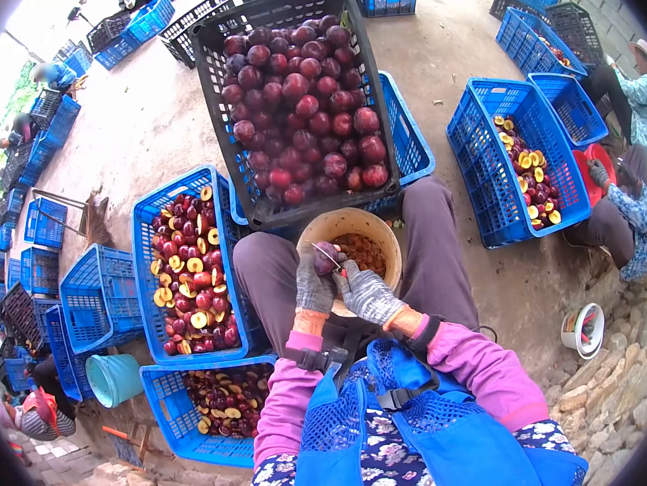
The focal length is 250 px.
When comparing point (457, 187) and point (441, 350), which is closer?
point (441, 350)

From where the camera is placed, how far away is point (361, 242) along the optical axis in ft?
2.79

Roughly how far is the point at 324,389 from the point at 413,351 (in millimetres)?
164

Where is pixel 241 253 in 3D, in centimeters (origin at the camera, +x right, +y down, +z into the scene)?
(-16.9, 2.2, 49.1)

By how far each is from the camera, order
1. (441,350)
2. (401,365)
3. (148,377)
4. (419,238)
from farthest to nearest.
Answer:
(148,377), (419,238), (401,365), (441,350)

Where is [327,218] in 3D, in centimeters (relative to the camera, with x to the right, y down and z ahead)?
(1.1, -6.2, 64.1)

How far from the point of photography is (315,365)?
15.03 inches

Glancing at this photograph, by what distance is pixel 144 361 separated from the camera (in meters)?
0.90

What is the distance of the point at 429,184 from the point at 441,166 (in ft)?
1.80

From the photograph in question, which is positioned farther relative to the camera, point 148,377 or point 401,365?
point 148,377

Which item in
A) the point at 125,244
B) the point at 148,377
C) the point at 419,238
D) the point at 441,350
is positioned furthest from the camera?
the point at 125,244

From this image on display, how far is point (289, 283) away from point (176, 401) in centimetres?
72.4

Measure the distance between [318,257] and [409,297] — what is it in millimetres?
205

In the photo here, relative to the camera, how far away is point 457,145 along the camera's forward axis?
0.83m

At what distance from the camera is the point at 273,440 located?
10.35 inches

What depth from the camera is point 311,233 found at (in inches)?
25.38

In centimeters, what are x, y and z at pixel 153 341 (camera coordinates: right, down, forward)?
(-52.7, 31.0, 59.4)

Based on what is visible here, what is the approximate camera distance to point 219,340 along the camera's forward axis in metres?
0.63

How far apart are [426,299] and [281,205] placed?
384 millimetres

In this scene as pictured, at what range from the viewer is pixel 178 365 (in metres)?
0.56

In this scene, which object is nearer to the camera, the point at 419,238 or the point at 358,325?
the point at 419,238

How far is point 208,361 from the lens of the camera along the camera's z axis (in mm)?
557

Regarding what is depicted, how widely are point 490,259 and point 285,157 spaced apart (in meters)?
0.81
